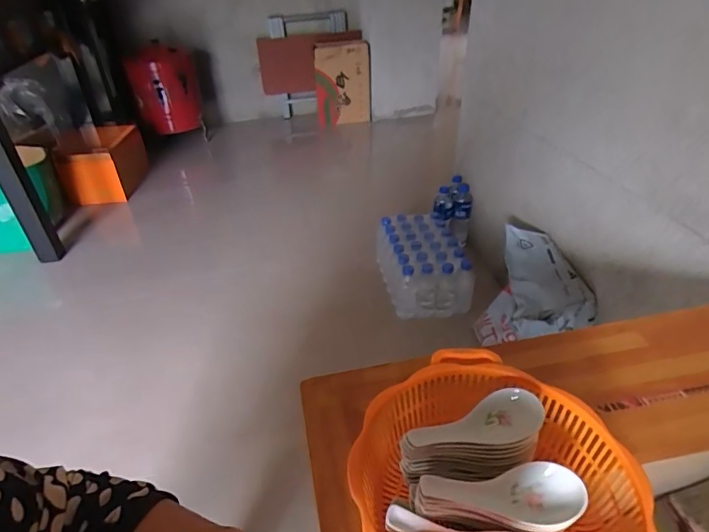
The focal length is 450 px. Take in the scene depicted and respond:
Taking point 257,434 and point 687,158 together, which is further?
point 257,434

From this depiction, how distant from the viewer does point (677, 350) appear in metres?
0.56

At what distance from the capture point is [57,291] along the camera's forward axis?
191.8cm

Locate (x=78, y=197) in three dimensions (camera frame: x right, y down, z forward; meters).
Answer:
(-1.289, -0.321, 2.041)

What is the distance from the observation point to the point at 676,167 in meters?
0.81

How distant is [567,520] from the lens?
0.34m

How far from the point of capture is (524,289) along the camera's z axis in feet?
3.54

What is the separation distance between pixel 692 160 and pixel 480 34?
866mm

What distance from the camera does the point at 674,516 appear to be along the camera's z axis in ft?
1.33

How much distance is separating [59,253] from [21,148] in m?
0.51

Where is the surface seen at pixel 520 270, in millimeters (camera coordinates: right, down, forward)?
(402, 11, 1125)

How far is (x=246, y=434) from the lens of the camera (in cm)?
174.4

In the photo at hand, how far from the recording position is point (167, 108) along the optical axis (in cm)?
255.2

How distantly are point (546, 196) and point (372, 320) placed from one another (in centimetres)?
68.2

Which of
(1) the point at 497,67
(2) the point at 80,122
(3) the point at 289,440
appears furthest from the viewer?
(2) the point at 80,122

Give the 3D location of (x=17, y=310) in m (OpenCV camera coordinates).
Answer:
(-1.489, 0.195, 1.914)

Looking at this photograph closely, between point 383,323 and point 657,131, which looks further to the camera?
point 383,323

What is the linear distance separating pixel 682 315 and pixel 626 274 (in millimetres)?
345

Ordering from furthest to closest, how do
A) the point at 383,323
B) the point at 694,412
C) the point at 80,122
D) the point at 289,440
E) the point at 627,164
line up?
the point at 80,122 > the point at 289,440 > the point at 383,323 > the point at 627,164 > the point at 694,412

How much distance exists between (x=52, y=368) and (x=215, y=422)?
2.457 feet

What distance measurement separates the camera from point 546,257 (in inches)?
43.78

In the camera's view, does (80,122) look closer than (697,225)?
No

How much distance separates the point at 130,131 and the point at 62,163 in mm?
466
